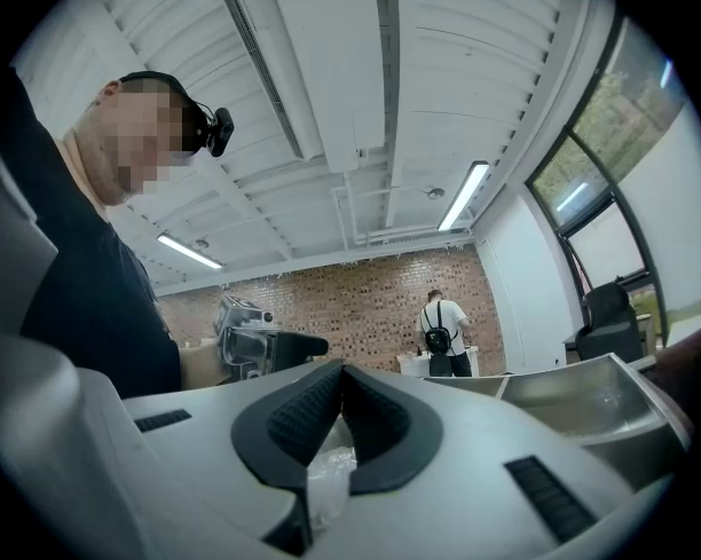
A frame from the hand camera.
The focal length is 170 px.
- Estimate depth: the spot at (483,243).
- 2.39 meters
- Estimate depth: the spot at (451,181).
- 1.87 meters
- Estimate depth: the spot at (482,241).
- 2.41 meters
